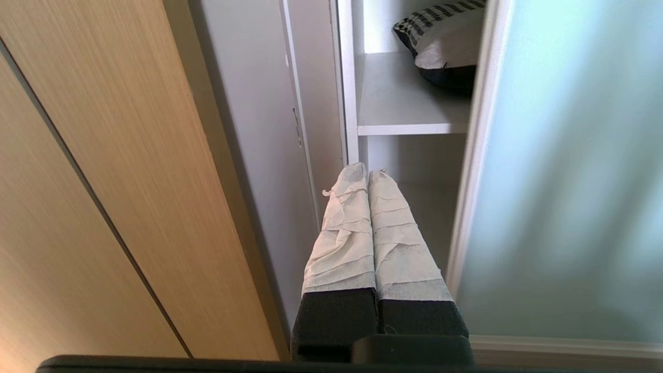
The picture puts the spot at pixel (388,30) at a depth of 31.4 inches.
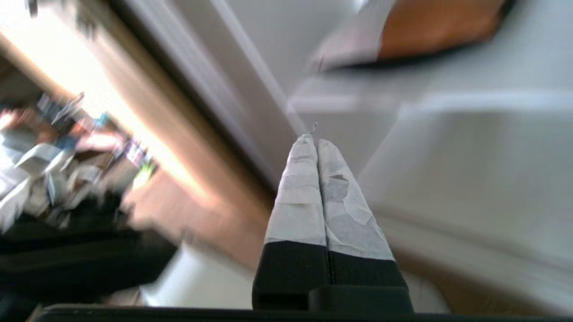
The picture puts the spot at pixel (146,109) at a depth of 35.4 inches.
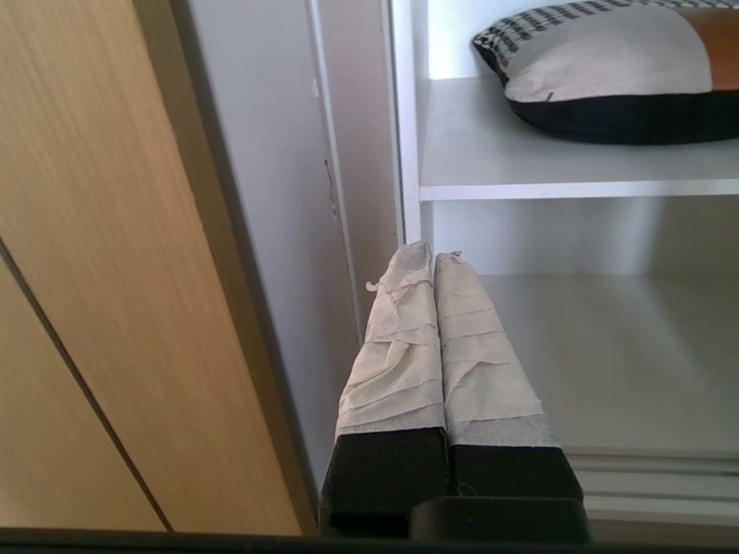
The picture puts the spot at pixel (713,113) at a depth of 21.9 inches.
